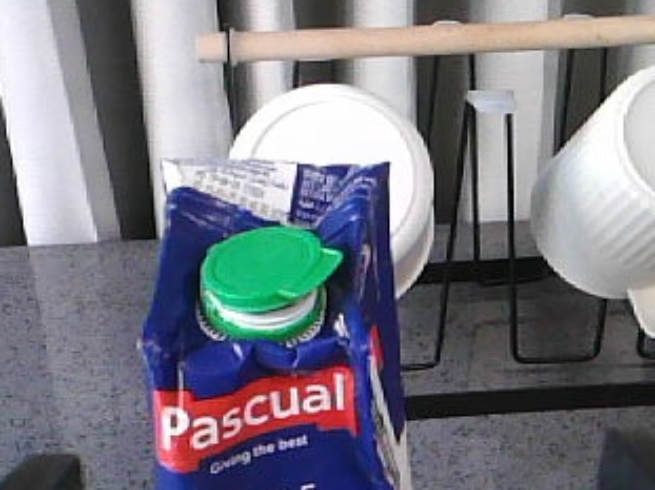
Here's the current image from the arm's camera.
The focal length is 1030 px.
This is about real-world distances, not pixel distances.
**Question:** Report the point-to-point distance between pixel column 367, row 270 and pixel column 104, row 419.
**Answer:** 11.4 inches

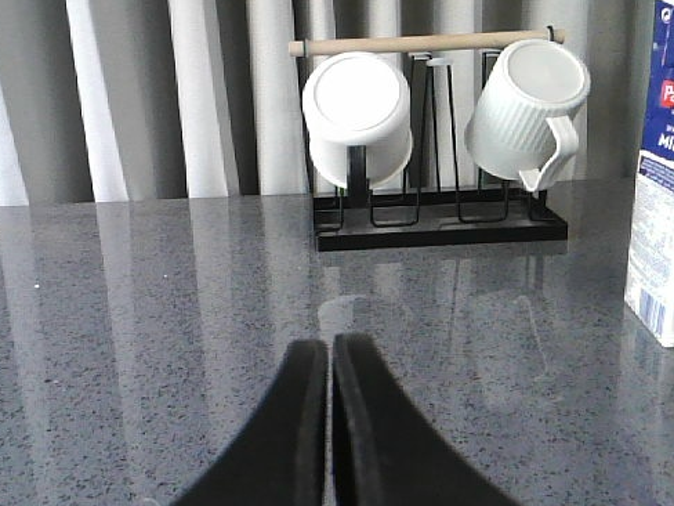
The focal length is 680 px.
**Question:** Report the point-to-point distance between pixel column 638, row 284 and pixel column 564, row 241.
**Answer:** 5.7 inches

